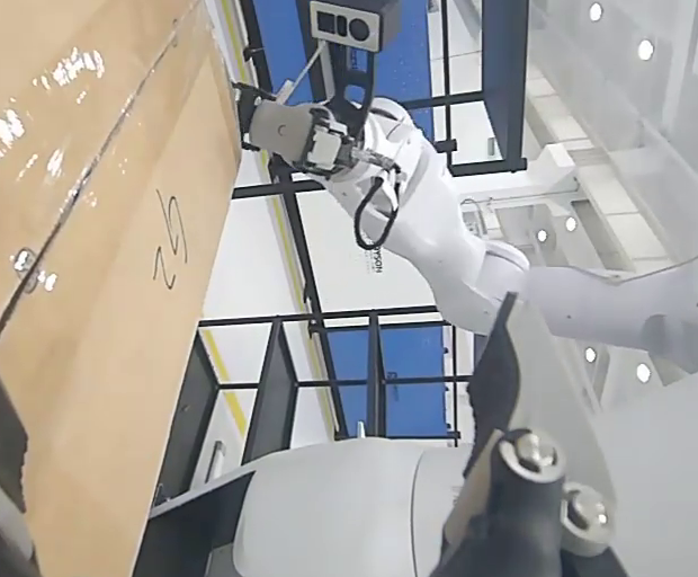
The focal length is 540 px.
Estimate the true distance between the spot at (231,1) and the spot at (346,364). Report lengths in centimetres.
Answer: Estimated: 225.0 cm.
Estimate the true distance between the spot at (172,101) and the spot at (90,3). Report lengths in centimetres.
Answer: Estimated: 7.6 cm.
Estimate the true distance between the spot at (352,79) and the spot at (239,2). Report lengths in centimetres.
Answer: Estimated: 281.9 cm.
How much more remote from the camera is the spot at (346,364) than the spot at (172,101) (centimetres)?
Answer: Roughly 325.4 cm farther from the camera.
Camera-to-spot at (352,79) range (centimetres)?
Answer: Roughly 47.1 cm.
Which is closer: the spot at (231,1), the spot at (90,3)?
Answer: The spot at (90,3) is closer.
